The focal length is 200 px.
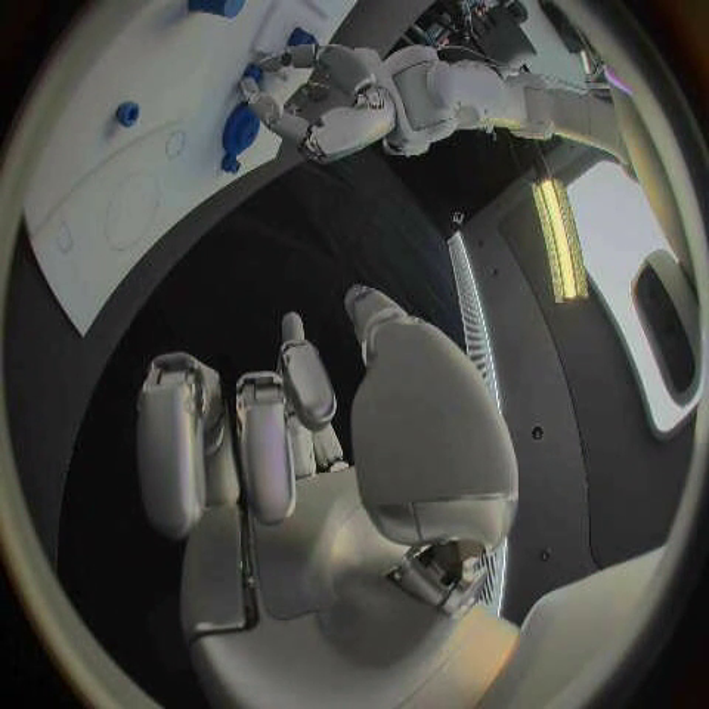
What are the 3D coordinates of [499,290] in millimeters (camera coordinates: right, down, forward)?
(1766, -593, 1896)

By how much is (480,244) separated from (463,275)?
0.480m

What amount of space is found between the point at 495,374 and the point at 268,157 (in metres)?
2.152

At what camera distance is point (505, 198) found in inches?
82.56

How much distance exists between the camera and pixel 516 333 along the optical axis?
5.121ft

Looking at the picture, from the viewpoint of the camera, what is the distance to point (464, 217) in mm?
2800

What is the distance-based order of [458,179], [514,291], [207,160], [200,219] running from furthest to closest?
1. [458,179]
2. [514,291]
3. [200,219]
4. [207,160]

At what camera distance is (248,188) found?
0.321 m

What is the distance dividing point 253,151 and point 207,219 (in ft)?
0.380

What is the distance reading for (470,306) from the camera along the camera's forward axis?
2.278 meters

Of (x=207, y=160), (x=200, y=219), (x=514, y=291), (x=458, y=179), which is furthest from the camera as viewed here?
(x=458, y=179)

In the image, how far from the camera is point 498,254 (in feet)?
6.681

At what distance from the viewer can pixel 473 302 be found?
2253 mm

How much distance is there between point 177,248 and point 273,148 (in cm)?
22.9

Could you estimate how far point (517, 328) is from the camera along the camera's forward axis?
155.9 centimetres

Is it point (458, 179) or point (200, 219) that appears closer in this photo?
point (200, 219)

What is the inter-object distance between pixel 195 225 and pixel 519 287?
2551mm

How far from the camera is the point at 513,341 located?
1.571 metres

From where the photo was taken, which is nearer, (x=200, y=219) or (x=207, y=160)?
(x=207, y=160)

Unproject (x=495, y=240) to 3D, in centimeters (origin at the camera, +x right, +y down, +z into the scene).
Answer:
(201.6, -125.2, 213.7)

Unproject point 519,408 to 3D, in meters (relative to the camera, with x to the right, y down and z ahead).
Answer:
(1.459, 0.377, 1.317)

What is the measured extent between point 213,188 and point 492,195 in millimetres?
3815
